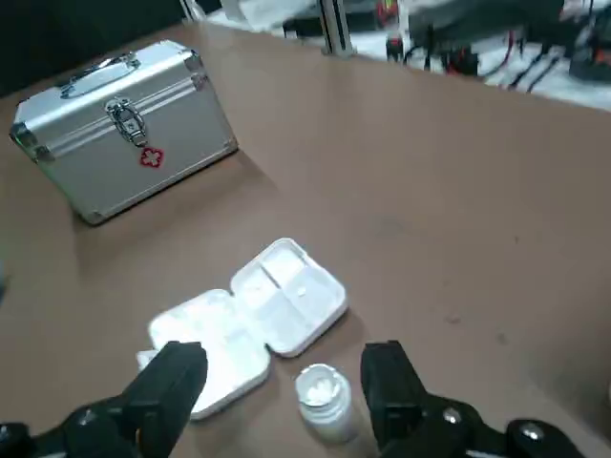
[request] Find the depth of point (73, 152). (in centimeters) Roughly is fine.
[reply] Approximately 47 centimeters
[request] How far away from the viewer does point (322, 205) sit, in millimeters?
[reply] Approximately 431 millimeters
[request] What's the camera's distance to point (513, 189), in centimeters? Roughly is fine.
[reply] Approximately 37 centimeters
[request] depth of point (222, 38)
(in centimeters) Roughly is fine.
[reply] Approximately 120 centimeters
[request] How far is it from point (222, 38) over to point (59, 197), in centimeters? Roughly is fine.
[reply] Approximately 82 centimeters
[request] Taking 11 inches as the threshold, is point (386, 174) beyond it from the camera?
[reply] Yes
